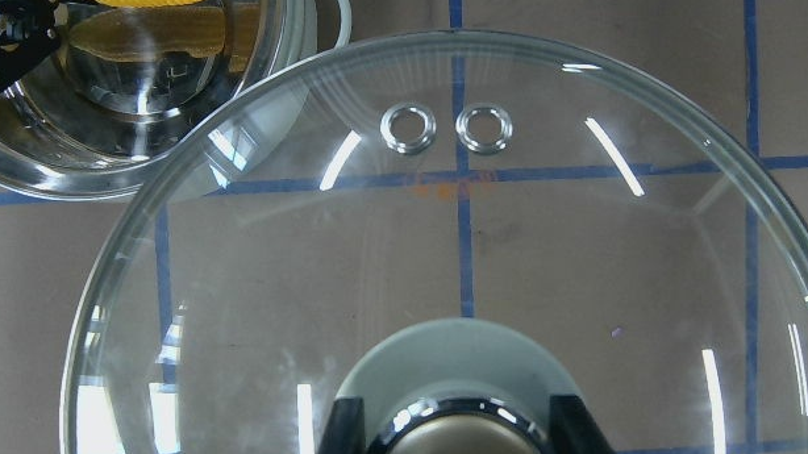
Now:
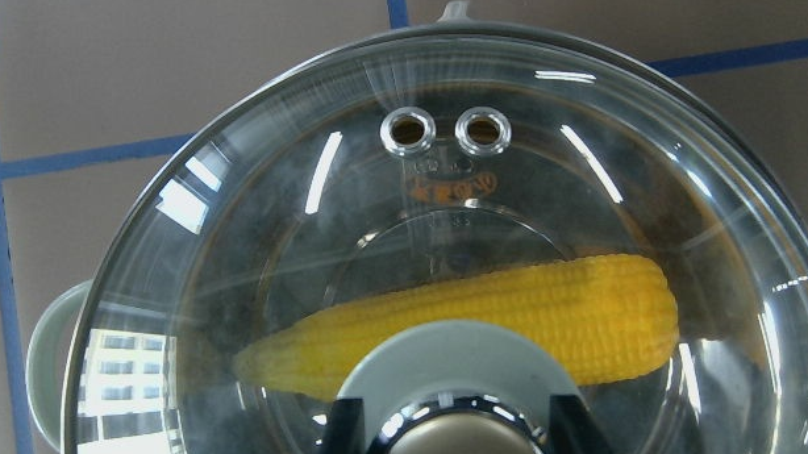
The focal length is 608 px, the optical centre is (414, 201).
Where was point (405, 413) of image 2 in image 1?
moved
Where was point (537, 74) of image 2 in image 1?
out of view
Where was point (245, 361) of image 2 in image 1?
out of view
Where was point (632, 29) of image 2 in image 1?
out of view
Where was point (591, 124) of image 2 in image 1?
out of view
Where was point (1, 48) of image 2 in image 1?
out of view
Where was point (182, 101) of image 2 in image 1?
out of view
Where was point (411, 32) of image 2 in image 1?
out of view
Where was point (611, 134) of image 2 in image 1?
out of view
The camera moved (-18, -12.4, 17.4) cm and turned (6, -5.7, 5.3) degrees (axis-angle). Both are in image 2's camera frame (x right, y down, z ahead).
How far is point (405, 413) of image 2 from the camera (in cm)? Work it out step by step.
Same point in image 1: it moved, so can't triangulate
Estimated depth ≈ 13.3 cm
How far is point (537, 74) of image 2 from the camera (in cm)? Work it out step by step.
Same point in image 1: out of view, so can't triangulate
Estimated depth ≈ 19.7 cm
